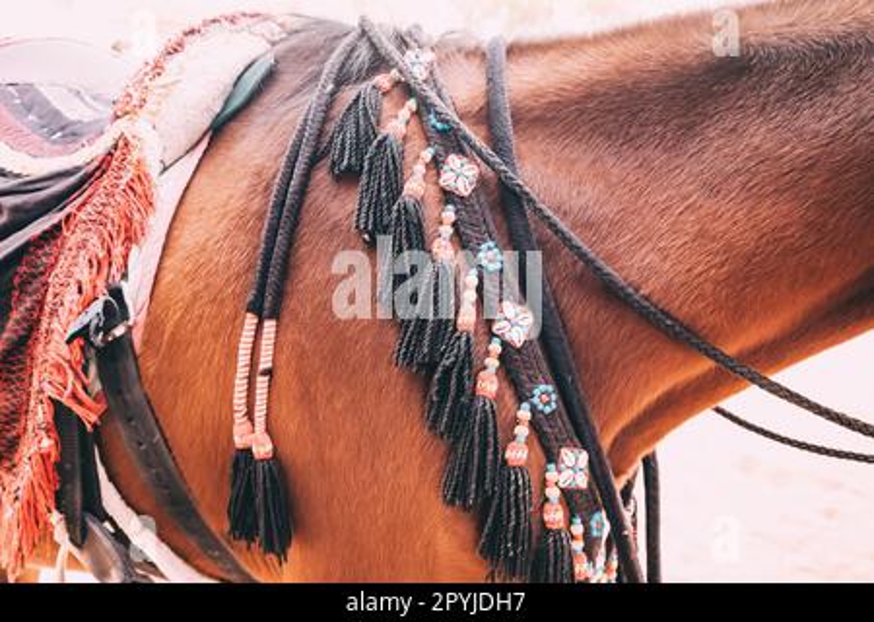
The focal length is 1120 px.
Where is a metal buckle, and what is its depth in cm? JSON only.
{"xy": [101, 321], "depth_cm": 139.3}
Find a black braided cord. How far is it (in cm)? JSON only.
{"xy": [552, 319], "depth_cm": 136.5}
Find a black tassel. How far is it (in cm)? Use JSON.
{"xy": [509, 525], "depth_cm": 133.6}
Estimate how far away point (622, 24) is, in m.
1.464
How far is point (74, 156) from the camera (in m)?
1.480
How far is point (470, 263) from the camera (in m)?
1.347
